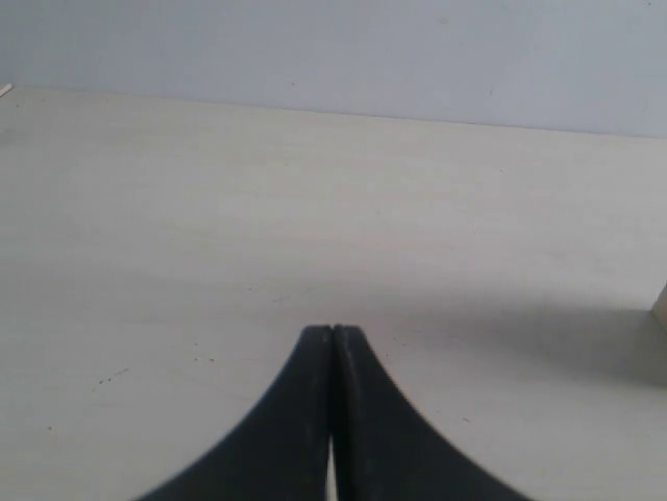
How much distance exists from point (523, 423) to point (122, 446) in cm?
23.3

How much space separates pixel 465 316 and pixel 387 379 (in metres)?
0.31

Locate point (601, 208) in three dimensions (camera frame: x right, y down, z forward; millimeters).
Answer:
(278, -20, 533)

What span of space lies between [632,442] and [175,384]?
0.28 m

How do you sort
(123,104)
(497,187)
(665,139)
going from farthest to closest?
(665,139) > (123,104) > (497,187)

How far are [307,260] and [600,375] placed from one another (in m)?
0.23

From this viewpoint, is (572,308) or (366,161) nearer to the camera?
(572,308)

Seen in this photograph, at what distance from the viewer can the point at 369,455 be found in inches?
2.67

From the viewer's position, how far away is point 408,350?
354 millimetres

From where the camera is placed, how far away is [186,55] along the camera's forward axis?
626mm

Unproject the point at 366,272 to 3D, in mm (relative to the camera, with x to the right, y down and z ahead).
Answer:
(28, 37, 416)

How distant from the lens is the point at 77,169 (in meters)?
0.51

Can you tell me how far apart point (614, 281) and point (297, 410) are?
0.43m

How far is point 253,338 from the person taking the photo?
350mm

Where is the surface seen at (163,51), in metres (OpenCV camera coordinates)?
(-0.203, -0.212, 0.623)

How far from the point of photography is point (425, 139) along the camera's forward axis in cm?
63.3

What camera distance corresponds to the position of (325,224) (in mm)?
466

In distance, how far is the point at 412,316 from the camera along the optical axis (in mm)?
380

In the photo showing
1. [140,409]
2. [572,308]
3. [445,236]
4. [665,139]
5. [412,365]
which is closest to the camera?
[140,409]

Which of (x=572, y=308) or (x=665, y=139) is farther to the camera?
(x=665, y=139)

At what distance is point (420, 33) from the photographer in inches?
23.97

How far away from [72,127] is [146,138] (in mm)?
85
